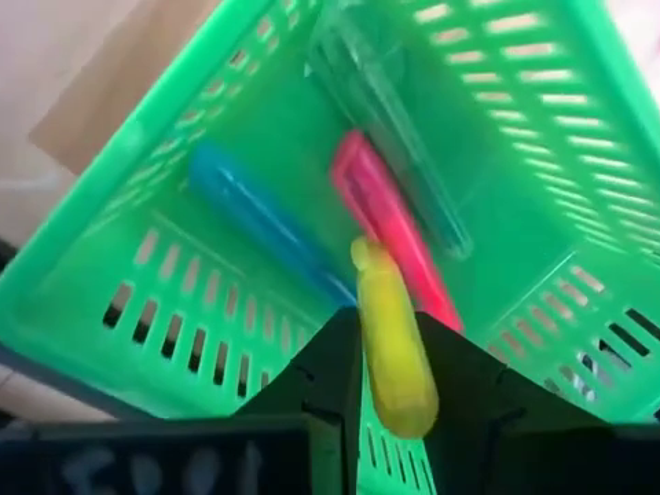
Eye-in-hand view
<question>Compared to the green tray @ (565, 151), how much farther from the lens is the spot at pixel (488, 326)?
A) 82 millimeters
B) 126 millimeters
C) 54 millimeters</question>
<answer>C</answer>
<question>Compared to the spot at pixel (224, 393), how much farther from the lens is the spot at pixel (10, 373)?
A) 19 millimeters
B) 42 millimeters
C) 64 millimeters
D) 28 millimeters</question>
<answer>B</answer>
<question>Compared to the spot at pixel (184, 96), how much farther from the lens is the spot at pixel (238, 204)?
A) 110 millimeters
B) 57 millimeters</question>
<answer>B</answer>
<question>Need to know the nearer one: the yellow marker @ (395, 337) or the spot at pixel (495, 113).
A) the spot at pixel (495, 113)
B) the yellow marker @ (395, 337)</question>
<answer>B</answer>
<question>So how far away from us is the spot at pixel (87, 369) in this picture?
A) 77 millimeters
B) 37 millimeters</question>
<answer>A</answer>
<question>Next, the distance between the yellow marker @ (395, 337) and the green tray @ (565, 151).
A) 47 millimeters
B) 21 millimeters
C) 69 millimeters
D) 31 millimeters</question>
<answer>C</answer>
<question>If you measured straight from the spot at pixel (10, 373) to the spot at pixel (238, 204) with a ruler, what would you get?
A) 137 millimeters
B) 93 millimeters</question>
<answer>B</answer>
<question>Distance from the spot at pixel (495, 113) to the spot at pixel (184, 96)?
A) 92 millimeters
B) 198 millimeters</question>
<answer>A</answer>
